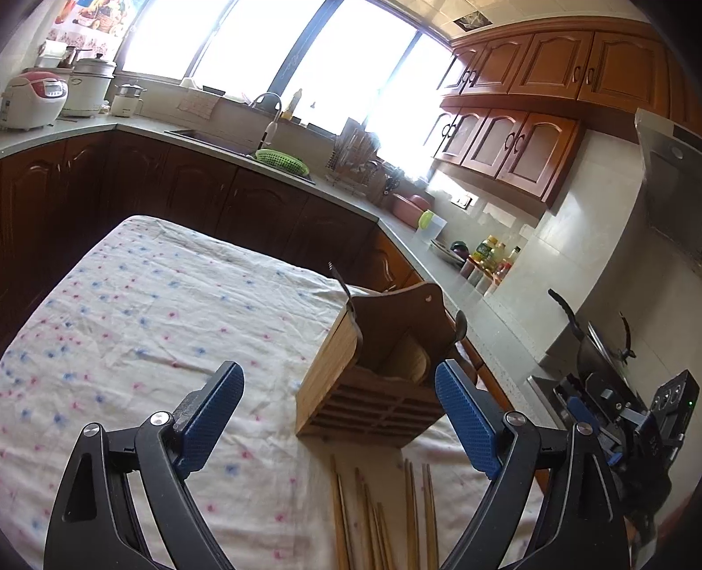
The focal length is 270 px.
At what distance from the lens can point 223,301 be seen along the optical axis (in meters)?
0.35

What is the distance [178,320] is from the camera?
0.28m

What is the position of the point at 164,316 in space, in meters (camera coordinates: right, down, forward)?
(-0.223, 0.037, 0.274)

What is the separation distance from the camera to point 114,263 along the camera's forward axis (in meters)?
0.28

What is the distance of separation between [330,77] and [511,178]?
1.36 meters

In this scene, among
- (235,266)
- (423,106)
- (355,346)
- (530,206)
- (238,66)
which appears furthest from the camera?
(423,106)

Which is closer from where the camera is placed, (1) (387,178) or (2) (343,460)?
(2) (343,460)

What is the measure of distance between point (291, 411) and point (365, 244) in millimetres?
1140

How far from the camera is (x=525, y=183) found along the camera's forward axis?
2.865 feet

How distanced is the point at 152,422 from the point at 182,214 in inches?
51.29

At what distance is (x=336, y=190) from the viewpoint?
1.38 meters

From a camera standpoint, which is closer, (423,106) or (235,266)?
(235,266)

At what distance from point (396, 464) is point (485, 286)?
94.9 centimetres

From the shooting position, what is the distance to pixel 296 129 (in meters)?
1.46

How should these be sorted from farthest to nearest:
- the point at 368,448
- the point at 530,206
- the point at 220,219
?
the point at 220,219 → the point at 530,206 → the point at 368,448

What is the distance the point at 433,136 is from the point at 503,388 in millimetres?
1637

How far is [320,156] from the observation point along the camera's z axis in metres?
1.56

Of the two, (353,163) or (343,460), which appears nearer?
(343,460)

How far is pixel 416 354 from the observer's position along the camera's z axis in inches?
9.43

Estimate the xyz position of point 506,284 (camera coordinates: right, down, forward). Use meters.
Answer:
(0.591, -0.003, 0.922)

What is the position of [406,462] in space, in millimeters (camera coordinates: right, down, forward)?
(70, 213, 275)

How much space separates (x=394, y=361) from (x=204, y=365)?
20.1 centimetres

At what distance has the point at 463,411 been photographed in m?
0.08
